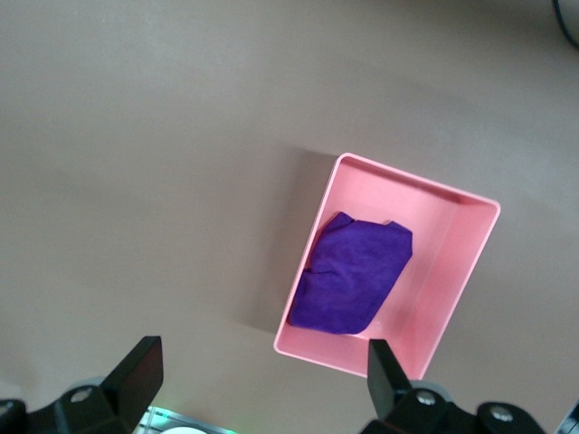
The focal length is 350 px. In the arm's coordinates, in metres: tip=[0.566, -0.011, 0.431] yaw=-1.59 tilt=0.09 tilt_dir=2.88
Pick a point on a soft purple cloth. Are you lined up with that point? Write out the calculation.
Soft purple cloth: pixel (358, 259)
Going straight down, the gripper lands at: (288, 200)
Gap right in the picture ≈ 0.118 m
Gap up in the picture ≈ -0.100 m
Picture right, in the arm's axes = (cos(yaw), sin(yaw)) = (cos(-1.59), sin(-1.59)) = (-0.019, -1.000)
Picture up, in the arm's axes = (-sin(yaw), cos(yaw)) = (1.000, -0.019)
Move = gap right × picture right + gap up × picture up = 0.118 × (-0.019, -1.000) + (-0.100) × (1.000, -0.019) = (-0.102, -0.116) m
Goal = tip + move = (0.566, -0.011) + (-0.102, -0.116) = (0.464, -0.127) m
Distance to move = √((-0.102)² + (-0.116)²) = 0.154 m
Lined up (within 0.02 m)? 0.154 ≥ 0.02, so no
